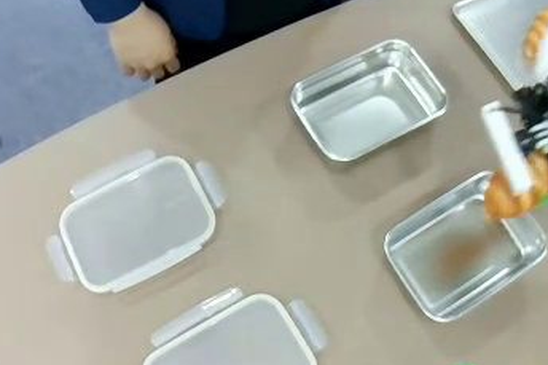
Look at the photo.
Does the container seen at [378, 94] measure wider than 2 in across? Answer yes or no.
yes
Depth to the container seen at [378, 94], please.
roughly 0.777 m
